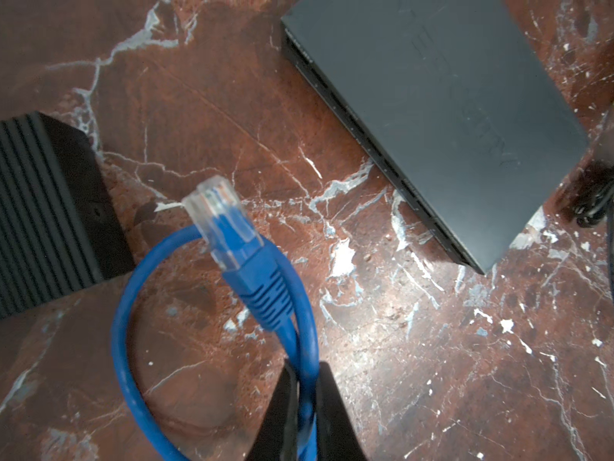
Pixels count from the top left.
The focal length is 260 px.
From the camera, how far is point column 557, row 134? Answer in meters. The estimated depth of point column 557, row 134 from the camera is 0.147 m.
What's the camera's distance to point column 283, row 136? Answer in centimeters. Point column 283, row 136 appears at a camera distance of 14.3 cm.
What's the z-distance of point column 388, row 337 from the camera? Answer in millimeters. Point column 388, row 337 sits 158 mm from the camera.
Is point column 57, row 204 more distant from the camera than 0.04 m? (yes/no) Yes
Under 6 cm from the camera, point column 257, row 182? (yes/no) No
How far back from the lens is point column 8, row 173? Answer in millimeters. Measured from the camera, point column 8, row 173 is 97 mm away.
